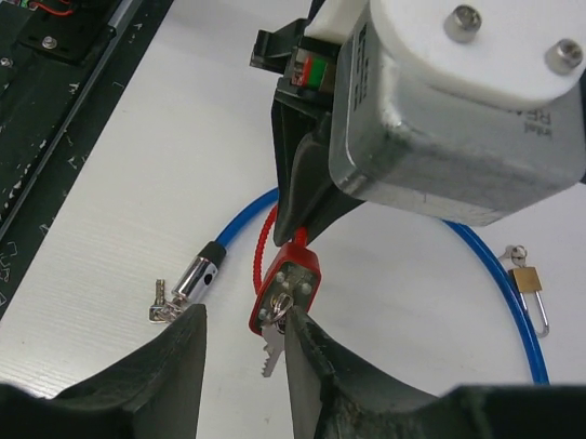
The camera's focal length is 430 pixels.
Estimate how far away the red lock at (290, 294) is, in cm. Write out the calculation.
True size ≈ 2.0 cm
Edge pixels: (263, 282), (310, 303)
Apparent size = √((310 - 263)² + (303 - 282)²) = 51 px
Distance from the camera = focal length × true size / apparent size = 430 × 2.0 / 51 = 16.9 cm
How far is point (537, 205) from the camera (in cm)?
49.2
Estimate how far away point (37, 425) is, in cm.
3.8
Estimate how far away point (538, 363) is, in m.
0.41
